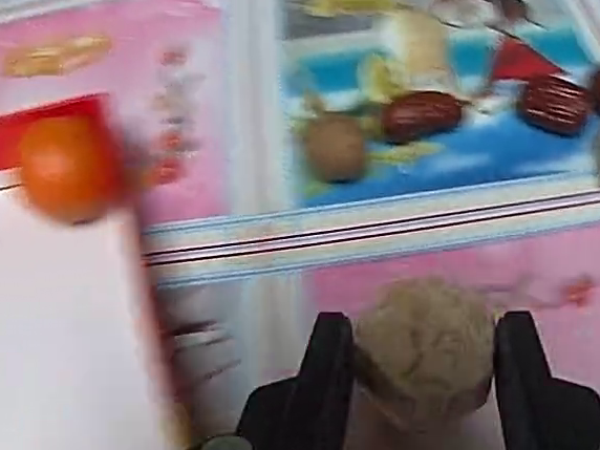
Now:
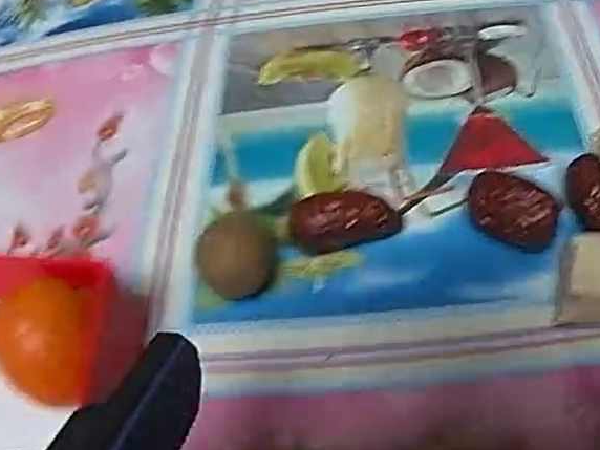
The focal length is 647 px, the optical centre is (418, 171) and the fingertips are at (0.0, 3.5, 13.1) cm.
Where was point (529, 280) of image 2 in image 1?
[573, 158]
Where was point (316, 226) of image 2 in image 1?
[404, 118]
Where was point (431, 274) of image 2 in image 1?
[496, 156]
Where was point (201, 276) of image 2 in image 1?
[301, 168]
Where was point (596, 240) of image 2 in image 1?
out of view
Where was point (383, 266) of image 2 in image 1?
[456, 152]
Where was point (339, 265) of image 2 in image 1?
[416, 154]
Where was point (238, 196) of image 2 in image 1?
[318, 105]
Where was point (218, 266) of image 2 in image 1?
[326, 157]
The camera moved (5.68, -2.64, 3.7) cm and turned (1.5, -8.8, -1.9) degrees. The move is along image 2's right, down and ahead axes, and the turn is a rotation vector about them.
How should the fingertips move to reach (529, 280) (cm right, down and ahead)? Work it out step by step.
Same point in image 1: (573, 158)
Lens distortion: small
Without the rotation = (573, 158) rotated by (-1.5, 8.8, 1.9) degrees = (683, 182)
Parallax in x = 683 - 529 = 154 px
Pixels from centre = 683 - 418 = 265 px
Depth = (focal length * move right - pixels from centre * move ahead) / parallax = (647 * 5.68 - 265 * 3.7) / 154 = (3674.96 - 980.5) / 154 = 2694.46 / 154 = 17.5 cm
Right of the camera = (x - centre x) * depth / focal length = (529 - 418) * 17.5 / 647 = 3.0 cm
Down from the camera = (y - centre y) * depth / focal length = (280 - 171) * 17.5 / 647 = 2.9 cm
Offset = (right, down, depth) - fingertips = (3.0, 2.9, 17.5) - (0.0, 3.5, 13.1) = (3.0, -0.6, 4.4) cm
Between the fingers? no
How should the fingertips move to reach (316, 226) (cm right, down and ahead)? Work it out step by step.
Same point in image 1: (404, 118)
Lens distortion: small
Without the rotation = (404, 118) rotated by (-1.5, 8.8, 1.9) degrees = (505, 136)
Parallax in x = 505 - 316 = 189 px
Pixels from centre = 505 - 418 = 87 px
Depth = (focal length * move right - pixels from centre * move ahead) / parallax = (647 * 5.68 - 87 * 3.7) / 189 = (3674.96 - 321.9) / 189 = 3353.06 / 189 = 17.7 cm
Right of the camera = (x - centre x) * depth / focal length = (316 - 418) * 17.7 / 647 = -2.8 cm
Down from the camera = (y - centre y) * depth / focal length = (226 - 171) * 17.7 / 647 = 1.5 cm
Offset = (right, down, depth) - fingertips = (-2.8, 1.5, 17.7) - (0.0, 3.5, 13.1) = (-2.8, -2.0, 4.6) cm
Between the fingers? no
